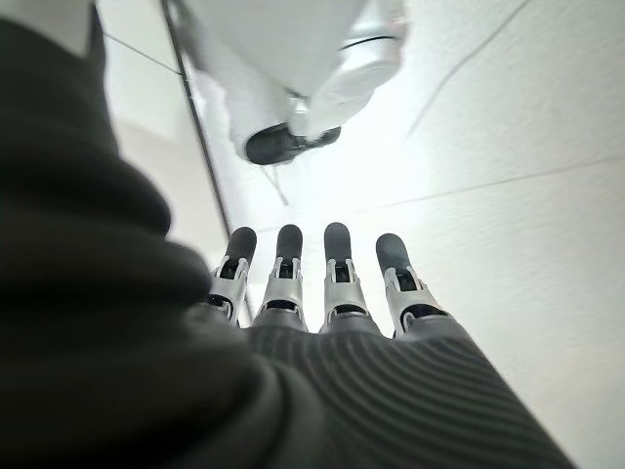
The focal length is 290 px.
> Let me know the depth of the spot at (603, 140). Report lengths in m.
0.477
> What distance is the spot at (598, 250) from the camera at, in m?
0.508
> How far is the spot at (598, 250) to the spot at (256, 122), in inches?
25.9
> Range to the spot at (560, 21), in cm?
45.7
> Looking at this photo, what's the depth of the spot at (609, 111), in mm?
468
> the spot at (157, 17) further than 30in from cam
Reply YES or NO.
NO
